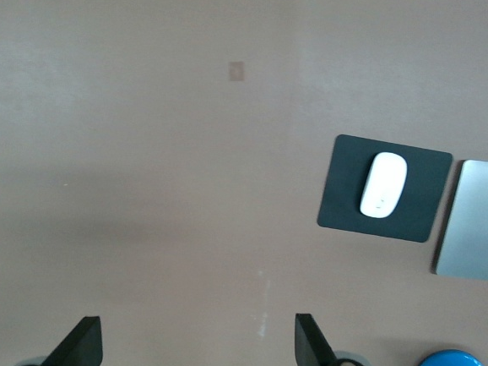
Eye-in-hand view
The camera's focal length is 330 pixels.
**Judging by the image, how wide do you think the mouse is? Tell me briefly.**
The real width of the mouse is roughly 6.0 cm.

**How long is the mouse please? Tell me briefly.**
In the real world, the longest dimension of the mouse is about 11.0 cm.

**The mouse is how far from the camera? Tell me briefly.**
The distance from the camera to the mouse is 53.2 cm.

